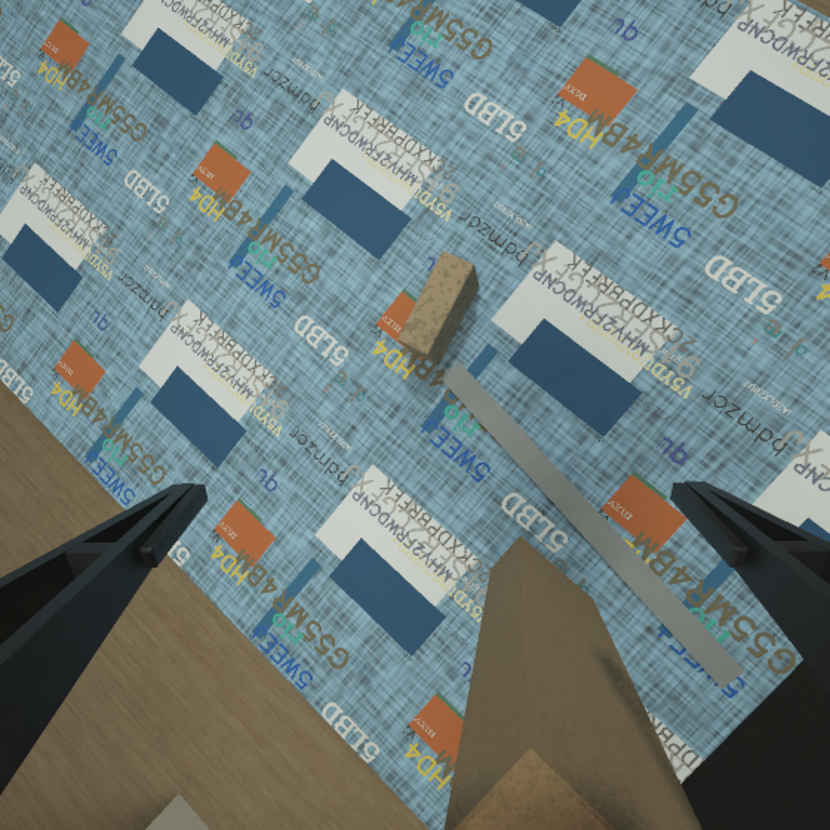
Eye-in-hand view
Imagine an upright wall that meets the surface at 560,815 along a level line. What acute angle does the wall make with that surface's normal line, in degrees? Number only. 0
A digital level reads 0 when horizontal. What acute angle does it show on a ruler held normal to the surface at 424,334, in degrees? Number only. 90
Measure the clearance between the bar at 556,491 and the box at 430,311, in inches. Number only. 0.3
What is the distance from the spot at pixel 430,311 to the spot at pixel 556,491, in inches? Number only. 5.2
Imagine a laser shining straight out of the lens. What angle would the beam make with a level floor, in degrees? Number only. 78
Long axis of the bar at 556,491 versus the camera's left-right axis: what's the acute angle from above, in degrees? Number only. 48
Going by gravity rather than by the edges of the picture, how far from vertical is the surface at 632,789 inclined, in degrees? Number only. 0
